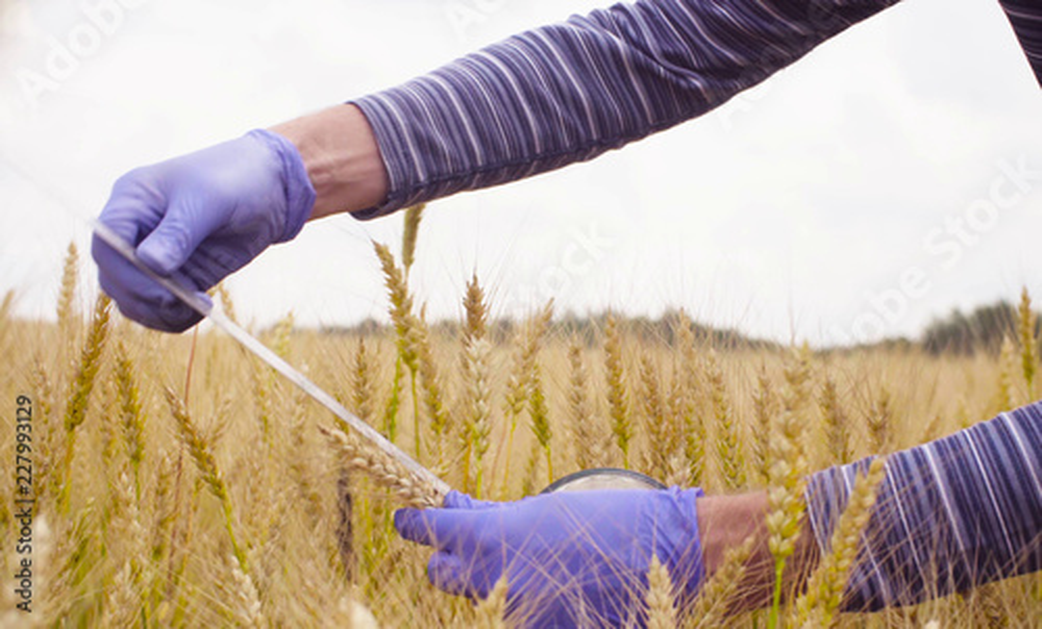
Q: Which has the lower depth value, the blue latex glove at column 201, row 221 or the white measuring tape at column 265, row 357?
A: The white measuring tape is in front.
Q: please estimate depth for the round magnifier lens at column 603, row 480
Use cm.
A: 74.2 centimeters from the camera.
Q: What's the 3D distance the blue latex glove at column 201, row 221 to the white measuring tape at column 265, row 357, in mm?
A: I'd say 136 millimeters.
